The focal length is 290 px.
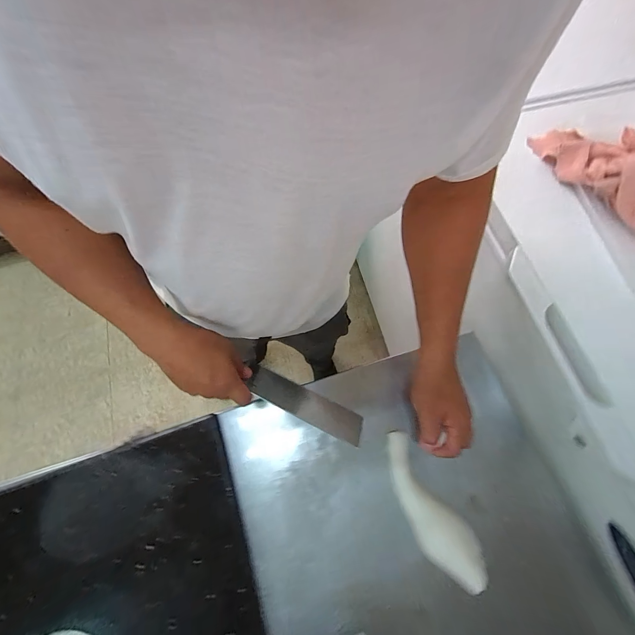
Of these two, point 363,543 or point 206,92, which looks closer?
point 206,92

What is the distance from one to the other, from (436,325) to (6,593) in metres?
0.65

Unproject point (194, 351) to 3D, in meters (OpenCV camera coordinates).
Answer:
(-0.150, 0.041, 0.360)

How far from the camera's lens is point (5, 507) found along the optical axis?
1.342 ft

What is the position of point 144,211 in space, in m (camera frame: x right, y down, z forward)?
(-0.115, -0.071, 0.196)

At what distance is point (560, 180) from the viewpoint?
17.67 inches

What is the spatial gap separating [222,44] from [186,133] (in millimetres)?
49

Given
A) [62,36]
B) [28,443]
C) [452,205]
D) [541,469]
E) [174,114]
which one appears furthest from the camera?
[28,443]

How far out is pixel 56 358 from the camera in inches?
55.78

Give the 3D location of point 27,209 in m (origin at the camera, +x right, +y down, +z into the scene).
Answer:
(-0.270, -0.100, 0.273)

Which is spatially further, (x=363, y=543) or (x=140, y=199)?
(x=363, y=543)

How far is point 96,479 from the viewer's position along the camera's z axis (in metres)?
0.42

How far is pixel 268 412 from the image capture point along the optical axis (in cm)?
47.7

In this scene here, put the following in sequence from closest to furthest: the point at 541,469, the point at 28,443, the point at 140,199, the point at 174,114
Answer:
the point at 174,114, the point at 140,199, the point at 541,469, the point at 28,443

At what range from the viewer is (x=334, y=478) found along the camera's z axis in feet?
1.44

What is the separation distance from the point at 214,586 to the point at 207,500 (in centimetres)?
9.5

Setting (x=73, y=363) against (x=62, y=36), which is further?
(x=73, y=363)

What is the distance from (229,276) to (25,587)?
1.637ft

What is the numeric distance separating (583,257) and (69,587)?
2.765 feet

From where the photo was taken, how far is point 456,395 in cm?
37.7

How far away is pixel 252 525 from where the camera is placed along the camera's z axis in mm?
417

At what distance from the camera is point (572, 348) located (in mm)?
368

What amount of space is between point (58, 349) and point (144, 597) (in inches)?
59.10
